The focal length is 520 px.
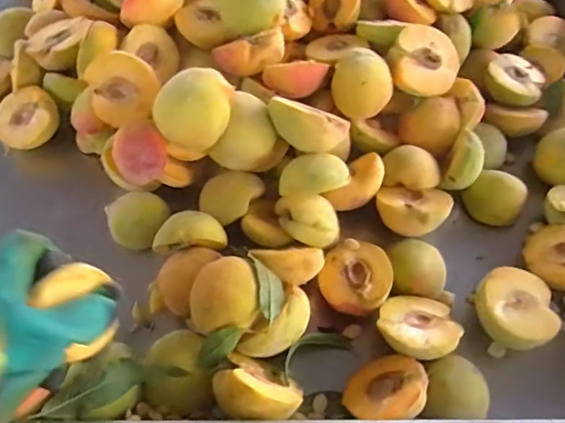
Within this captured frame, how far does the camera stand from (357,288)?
1.372ft

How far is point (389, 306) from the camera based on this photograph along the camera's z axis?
1.357 ft

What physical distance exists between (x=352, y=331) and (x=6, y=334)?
10.09 inches

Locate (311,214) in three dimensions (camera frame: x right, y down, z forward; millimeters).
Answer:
(25, 2, 439)

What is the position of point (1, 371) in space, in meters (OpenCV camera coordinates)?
(-0.151, 0.086, 0.278)

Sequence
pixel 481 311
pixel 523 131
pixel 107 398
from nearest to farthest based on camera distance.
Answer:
pixel 107 398, pixel 481 311, pixel 523 131

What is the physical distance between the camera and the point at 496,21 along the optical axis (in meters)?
0.576

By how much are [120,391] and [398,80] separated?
0.368 meters

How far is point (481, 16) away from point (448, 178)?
0.218m

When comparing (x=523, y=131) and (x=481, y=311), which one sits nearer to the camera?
(x=481, y=311)

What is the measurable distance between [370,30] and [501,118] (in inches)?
6.56

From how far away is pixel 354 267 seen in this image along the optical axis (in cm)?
43.0

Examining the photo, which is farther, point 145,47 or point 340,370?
point 145,47

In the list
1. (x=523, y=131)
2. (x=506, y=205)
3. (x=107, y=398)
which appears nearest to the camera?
(x=107, y=398)

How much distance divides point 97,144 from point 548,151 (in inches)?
17.72

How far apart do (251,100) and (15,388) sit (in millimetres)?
276

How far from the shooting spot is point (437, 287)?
442 millimetres

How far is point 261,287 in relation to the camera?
375mm

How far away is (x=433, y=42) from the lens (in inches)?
20.13

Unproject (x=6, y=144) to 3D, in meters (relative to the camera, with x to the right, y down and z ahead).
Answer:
(-0.273, -0.067, 0.512)

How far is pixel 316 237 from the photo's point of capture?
1.462 ft

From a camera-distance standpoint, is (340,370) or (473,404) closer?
(473,404)

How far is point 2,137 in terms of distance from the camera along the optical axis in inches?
20.35
